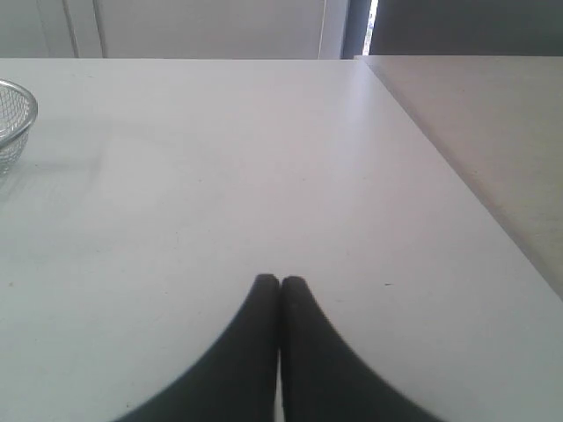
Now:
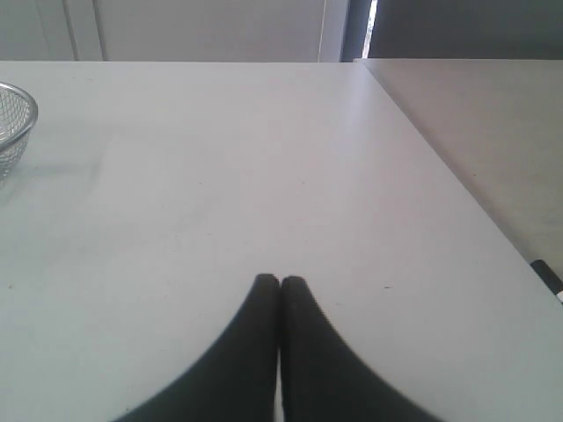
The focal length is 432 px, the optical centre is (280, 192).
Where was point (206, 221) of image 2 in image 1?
[206, 218]
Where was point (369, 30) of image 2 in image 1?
[370, 27]
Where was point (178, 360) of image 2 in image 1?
[177, 357]
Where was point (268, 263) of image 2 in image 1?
[267, 261]
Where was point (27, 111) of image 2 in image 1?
[27, 108]
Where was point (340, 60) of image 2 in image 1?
[341, 57]
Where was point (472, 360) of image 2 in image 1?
[473, 358]
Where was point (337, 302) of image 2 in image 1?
[337, 300]
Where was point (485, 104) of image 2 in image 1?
[486, 101]
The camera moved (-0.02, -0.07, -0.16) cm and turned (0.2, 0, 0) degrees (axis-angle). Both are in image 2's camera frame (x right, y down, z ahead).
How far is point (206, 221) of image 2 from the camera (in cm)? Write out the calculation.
In image 1: (206, 218)
Lens distortion: small
Without the rotation = (206, 218) rotated by (-0.2, 0, 0) degrees = (206, 220)
Shift in y = 220 - 221 = -1 px, too small to triangulate
Depth ≈ 39.3 cm
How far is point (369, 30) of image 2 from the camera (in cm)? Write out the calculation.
In image 1: (370, 27)
Lens distortion: small
Without the rotation = (370, 27) rotated by (-0.2, 0, 0) degrees = (370, 29)
Shift in x = 370 - 369 = 1 px, too small to triangulate
Depth ≈ 89.0 cm
